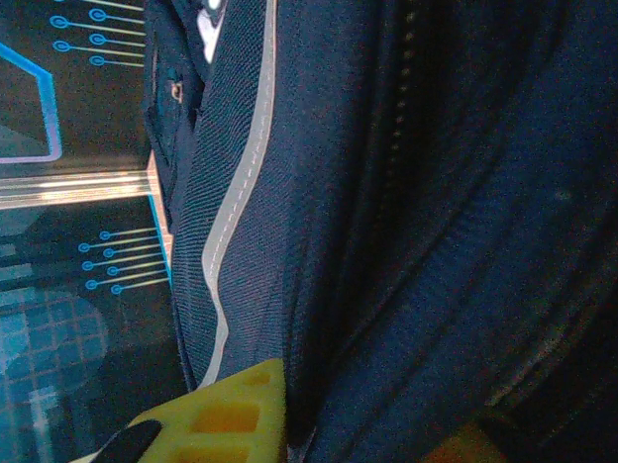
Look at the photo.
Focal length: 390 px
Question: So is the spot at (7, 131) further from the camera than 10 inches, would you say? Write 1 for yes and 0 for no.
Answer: 1

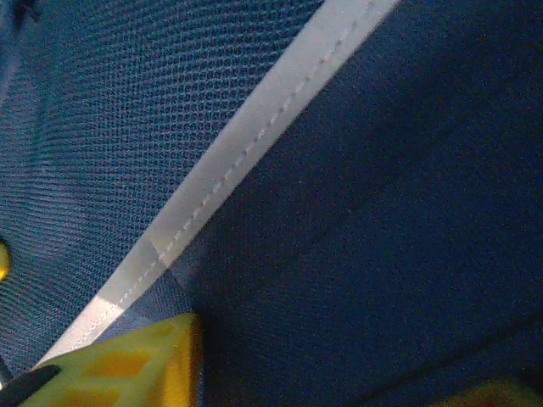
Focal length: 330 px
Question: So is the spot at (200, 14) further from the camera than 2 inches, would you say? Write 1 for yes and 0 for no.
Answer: 1

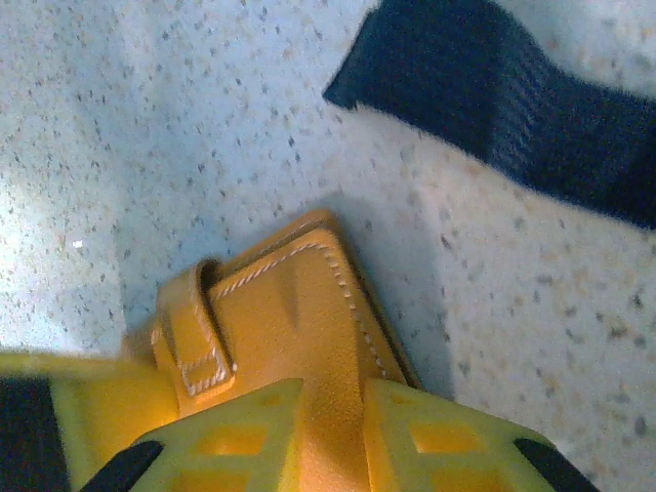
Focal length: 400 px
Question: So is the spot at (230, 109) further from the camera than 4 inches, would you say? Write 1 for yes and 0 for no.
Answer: 1

